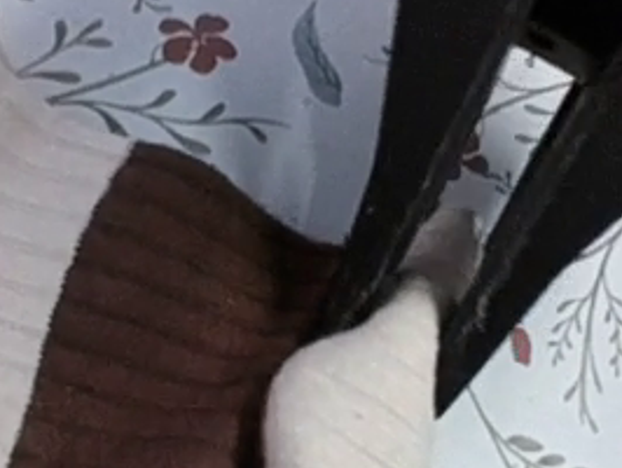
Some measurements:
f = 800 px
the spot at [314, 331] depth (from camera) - 126 mm
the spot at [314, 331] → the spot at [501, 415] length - 49 mm
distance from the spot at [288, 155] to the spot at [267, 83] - 19 mm
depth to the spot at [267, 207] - 155 mm
